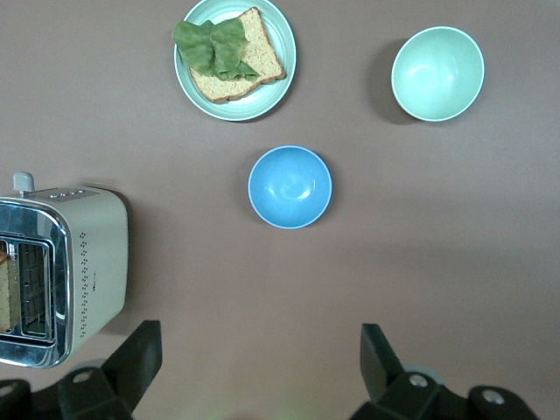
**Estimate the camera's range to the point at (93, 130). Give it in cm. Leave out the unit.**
60.6

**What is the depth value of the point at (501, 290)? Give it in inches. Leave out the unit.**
23.8

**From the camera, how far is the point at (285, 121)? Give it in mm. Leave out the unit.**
583

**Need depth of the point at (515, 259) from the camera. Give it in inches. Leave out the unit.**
23.4

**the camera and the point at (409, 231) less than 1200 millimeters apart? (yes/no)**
Yes

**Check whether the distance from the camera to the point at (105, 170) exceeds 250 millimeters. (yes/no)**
Yes

